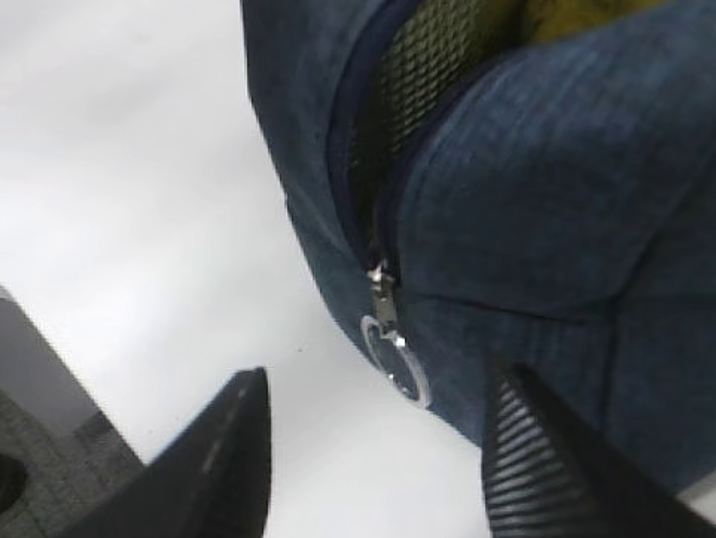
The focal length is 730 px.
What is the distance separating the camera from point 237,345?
30.7 centimetres

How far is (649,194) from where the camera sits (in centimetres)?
12.8

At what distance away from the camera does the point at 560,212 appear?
0.14m

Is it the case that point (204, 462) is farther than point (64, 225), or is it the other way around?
point (64, 225)

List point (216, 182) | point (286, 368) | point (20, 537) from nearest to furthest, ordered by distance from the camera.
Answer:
point (286, 368), point (216, 182), point (20, 537)

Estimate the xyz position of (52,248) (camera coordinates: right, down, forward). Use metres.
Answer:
(-0.152, -0.010, 0.372)

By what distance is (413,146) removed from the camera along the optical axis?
0.16 metres

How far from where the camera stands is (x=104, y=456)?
1168 millimetres

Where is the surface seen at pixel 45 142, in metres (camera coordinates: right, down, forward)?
(-0.182, -0.074, 0.436)

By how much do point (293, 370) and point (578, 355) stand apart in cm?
14.4

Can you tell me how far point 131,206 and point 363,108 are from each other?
253 millimetres

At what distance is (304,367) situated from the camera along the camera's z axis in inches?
11.56

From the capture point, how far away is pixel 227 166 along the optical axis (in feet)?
1.27

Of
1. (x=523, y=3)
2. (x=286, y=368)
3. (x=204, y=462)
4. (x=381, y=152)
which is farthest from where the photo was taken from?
(x=286, y=368)

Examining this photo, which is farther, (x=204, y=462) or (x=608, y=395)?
(x=608, y=395)

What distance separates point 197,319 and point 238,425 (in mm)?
231

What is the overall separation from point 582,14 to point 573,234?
0.405 feet

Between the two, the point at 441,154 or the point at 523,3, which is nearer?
the point at 441,154

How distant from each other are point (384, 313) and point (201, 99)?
282mm

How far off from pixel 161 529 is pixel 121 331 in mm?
265

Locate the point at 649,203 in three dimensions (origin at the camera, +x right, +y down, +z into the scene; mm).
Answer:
(52, -12, 129)

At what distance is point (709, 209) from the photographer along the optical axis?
0.13m

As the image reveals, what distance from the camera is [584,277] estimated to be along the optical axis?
0.493 feet
